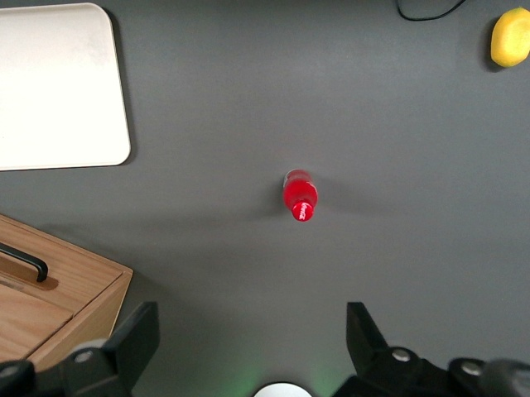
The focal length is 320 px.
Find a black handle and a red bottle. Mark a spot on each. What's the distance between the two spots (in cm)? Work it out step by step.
Black handle: pixel (43, 266), depth ≈ 51.0 cm
Red bottle: pixel (300, 197), depth ≈ 43.0 cm
Gap in the image plane ≈ 42.1 cm
Depth gap = 51.0 - 43.0 = 8.0 cm
Distance = √(gap in the image plane² + depth gap²) = √(42.1² + 8.0²) = 42.9 cm
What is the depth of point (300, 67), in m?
0.54
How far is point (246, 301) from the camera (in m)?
0.66
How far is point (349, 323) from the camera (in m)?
0.14
